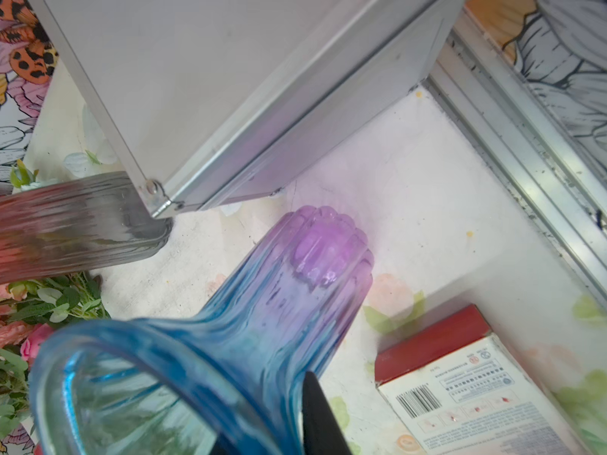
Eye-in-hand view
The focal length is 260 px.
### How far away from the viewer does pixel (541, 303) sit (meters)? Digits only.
0.231

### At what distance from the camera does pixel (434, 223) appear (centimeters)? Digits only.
24.3

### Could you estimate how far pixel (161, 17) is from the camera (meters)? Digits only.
0.106

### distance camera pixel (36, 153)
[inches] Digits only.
15.4

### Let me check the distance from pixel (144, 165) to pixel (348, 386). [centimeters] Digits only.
29.9

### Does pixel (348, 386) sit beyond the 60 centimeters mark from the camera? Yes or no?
No

